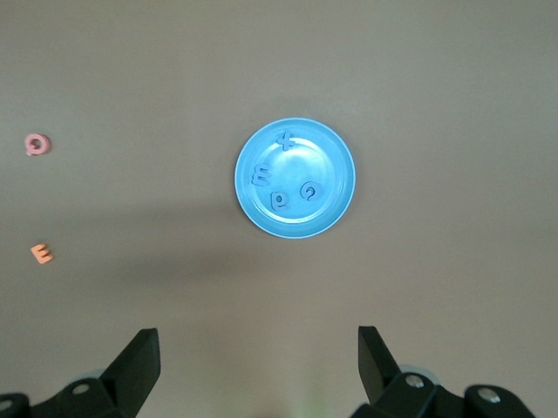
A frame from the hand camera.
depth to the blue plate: 566 millimeters.
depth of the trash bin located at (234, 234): Can't see any trash bin.
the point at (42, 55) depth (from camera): 523 millimeters.
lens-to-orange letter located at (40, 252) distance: 569 millimeters.
